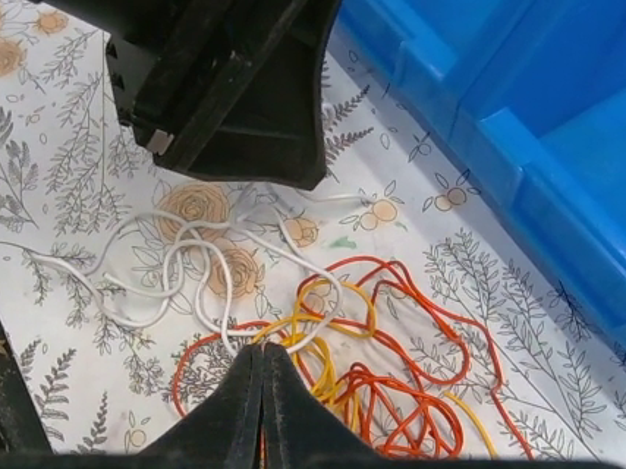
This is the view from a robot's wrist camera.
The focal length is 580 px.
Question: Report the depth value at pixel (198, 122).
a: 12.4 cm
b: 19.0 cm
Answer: b

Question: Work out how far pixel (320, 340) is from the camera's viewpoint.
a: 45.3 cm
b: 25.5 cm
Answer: b

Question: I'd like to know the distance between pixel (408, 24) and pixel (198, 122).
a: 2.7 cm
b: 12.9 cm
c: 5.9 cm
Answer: b

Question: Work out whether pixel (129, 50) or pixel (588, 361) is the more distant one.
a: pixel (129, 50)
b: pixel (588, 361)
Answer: b

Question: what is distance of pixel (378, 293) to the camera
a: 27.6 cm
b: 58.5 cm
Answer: a

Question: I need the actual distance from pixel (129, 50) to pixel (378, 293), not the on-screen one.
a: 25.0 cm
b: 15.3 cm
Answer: b

